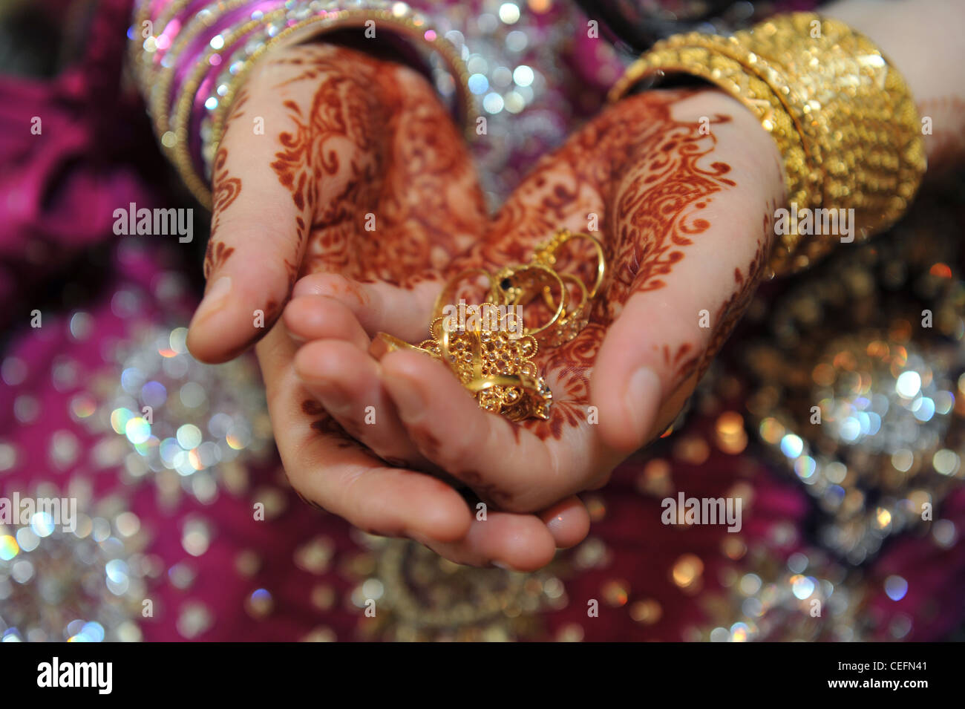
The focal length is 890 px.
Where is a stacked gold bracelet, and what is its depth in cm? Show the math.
Pixel: (813, 116)
Opposite edges: (691, 33), (911, 198)
Apparent span = sqrt((911 - 691)^2 + (198 - 33)^2) = 275 px
Physical span ≈ 6.5 cm
Distance from the camera = focal length * physical span / apparent span = 890 * 6.5 / 275 = 21.0 cm
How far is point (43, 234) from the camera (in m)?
0.254
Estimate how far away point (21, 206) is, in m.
0.248
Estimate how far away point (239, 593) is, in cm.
22.7
